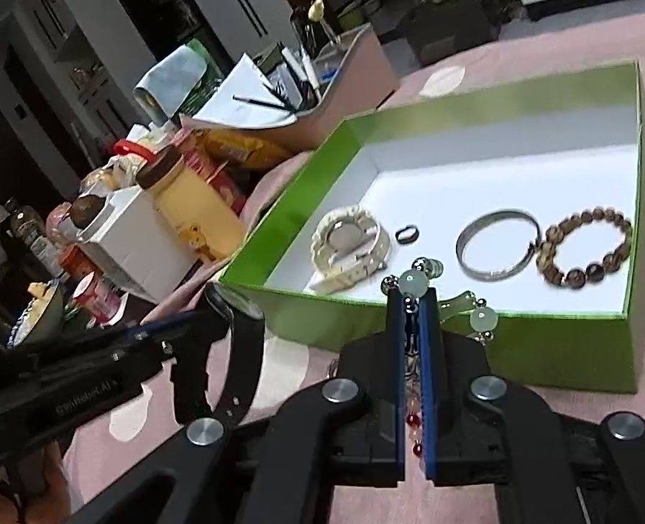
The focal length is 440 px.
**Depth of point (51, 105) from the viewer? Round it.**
Approximately 160 in

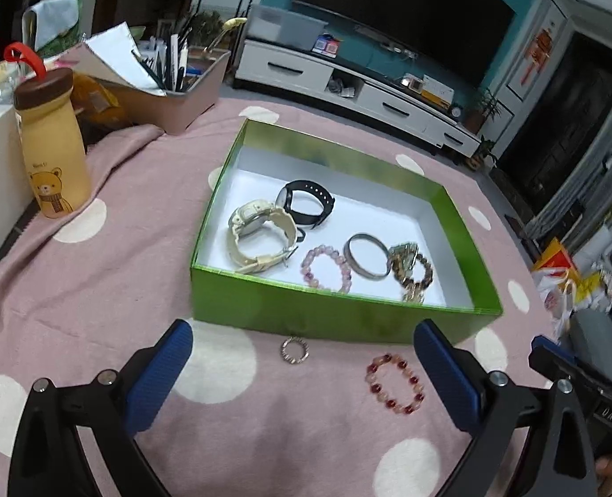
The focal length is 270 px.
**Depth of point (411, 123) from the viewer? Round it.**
Approximately 70 in

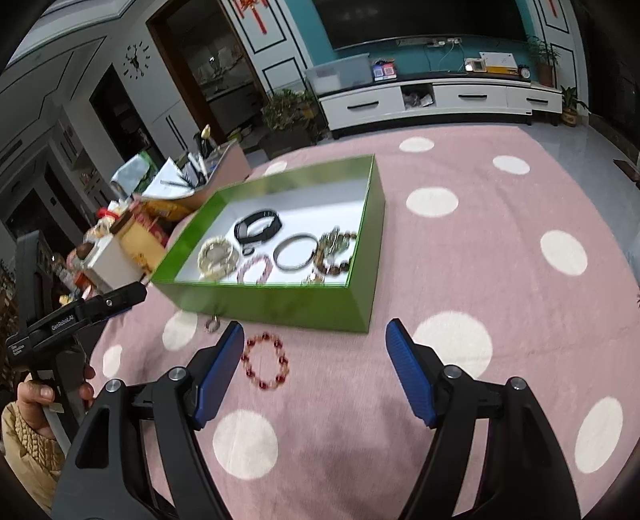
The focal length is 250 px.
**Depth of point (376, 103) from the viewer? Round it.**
Approximately 57 in

